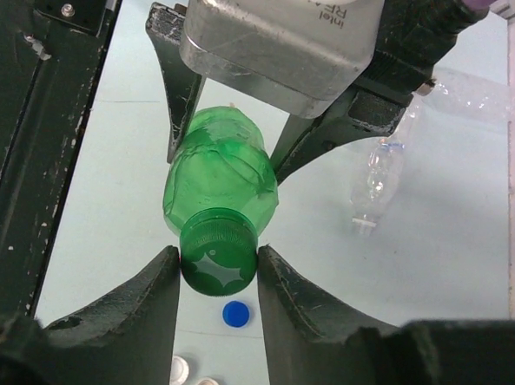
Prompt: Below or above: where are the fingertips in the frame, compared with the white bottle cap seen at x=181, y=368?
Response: above

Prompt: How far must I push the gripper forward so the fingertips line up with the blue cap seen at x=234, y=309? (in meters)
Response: 0.106 m

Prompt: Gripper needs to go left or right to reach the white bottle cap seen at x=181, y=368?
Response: left

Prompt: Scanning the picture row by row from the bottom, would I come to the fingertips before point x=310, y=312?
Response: no

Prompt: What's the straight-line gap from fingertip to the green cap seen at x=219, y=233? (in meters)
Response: 0.015 m

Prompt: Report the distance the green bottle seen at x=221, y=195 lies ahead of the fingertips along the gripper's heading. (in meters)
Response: 0.033 m

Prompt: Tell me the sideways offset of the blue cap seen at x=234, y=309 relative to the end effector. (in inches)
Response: 0.8 in to the right

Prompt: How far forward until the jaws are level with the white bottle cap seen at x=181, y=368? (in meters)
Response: 0.044 m

